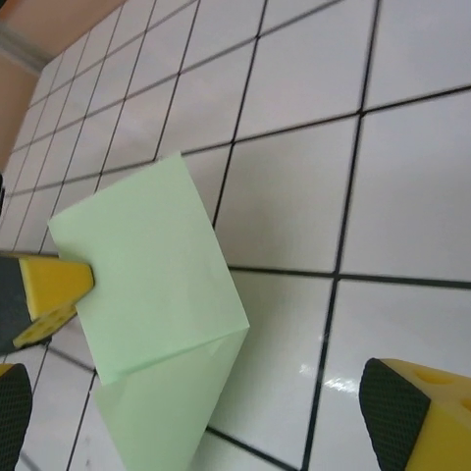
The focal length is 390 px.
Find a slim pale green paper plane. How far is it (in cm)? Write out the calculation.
Location: (164, 321)
Opposite edges: (106, 188), (200, 437)
Span in pixels = √((200 − 106)² + (437 − 188)²) = 266 px
Real span ≈ 14.4 cm
Distance from the camera = focal length × real span ÷ span in pixels = 390 × 14.4 ÷ 266 = 21.1 cm
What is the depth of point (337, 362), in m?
0.192
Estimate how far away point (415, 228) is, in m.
0.186
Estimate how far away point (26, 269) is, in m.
0.212
